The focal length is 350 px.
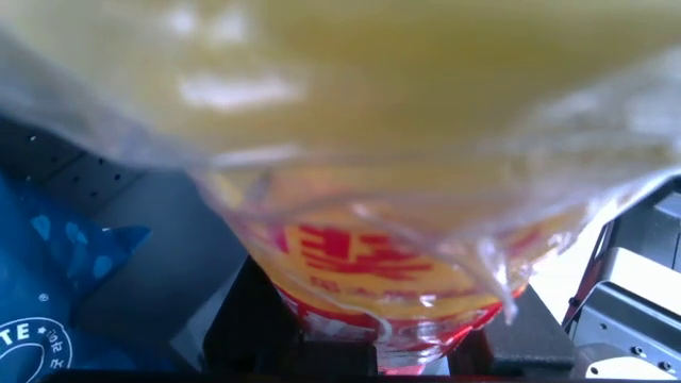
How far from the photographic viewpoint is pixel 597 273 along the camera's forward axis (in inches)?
14.61

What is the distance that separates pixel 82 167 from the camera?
30.1 centimetres

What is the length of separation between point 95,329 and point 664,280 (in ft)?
1.733

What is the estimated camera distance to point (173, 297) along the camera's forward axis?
10.97 inches

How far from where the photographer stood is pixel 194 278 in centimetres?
28.8

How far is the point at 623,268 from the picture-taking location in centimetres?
36.2

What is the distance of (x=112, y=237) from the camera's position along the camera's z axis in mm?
282

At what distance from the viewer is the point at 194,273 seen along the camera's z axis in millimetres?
289

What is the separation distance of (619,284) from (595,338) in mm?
61

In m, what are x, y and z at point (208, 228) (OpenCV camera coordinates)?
(-0.120, 0.029, 0.314)

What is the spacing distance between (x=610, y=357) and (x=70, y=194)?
0.519 meters

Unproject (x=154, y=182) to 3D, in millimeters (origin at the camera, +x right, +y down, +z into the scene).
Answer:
(-186, -14, 346)

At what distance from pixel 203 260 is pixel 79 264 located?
8.7cm

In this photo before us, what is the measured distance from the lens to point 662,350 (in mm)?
331

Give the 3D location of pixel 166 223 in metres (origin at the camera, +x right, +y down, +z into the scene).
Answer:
(-0.159, 0.025, 0.317)

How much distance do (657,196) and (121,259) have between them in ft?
1.872

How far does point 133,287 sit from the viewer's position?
28.3 centimetres
